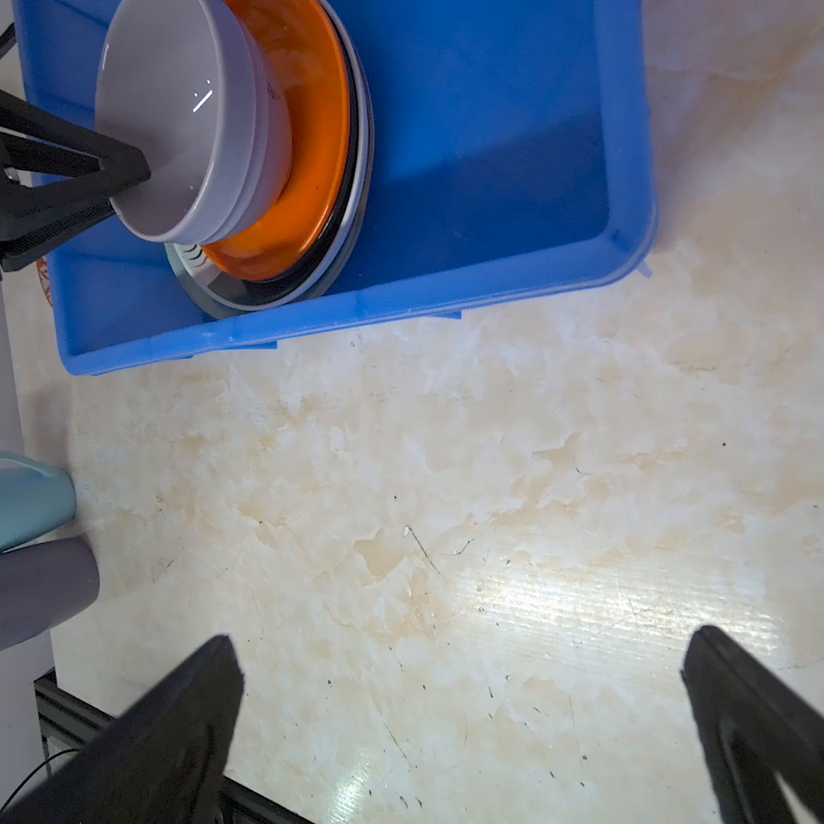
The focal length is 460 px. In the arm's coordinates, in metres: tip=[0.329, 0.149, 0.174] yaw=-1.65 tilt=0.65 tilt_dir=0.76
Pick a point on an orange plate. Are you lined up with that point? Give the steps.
Orange plate: at (314, 90)
Going straight down, the gripper lands at: (616, 483)
Gap right in the picture ≈ -0.150 m
Gap up in the picture ≈ 0.195 m
Picture right, in the arm's axes = (cos(yaw), sin(yaw)) = (cos(-1.65), sin(-1.65)) = (-0.079, -0.997)
Picture up, in the arm's axes = (-sin(yaw), cos(yaw)) = (0.997, -0.079)
Move = gap right × picture right + gap up × picture up = -0.150 × (-0.079, -0.997) + 0.195 × (0.997, -0.079) = (0.206, 0.134) m
Goal = tip + move = (0.329, 0.149) + (0.206, 0.134) = (0.535, 0.283) m
Length of the move = √(0.206² + 0.134²) = 0.246 m
Lined up (within 0.02 m)? 0.246 ≥ 0.02, so no
